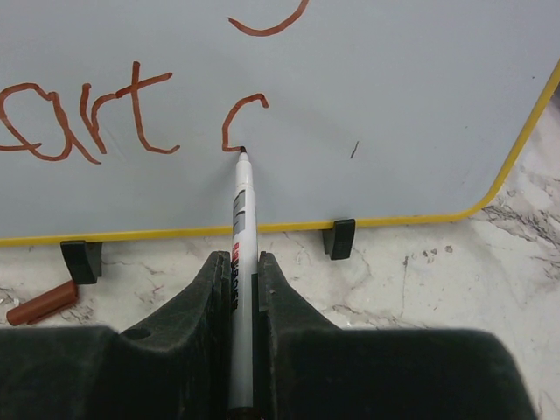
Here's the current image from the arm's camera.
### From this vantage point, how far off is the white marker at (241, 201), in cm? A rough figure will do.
16 cm

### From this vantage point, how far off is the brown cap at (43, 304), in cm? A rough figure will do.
22 cm

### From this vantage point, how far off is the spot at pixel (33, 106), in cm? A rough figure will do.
16 cm

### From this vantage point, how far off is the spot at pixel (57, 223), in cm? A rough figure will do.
21 cm

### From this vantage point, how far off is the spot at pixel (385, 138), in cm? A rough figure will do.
21 cm

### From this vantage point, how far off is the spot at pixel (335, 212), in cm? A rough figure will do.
23 cm

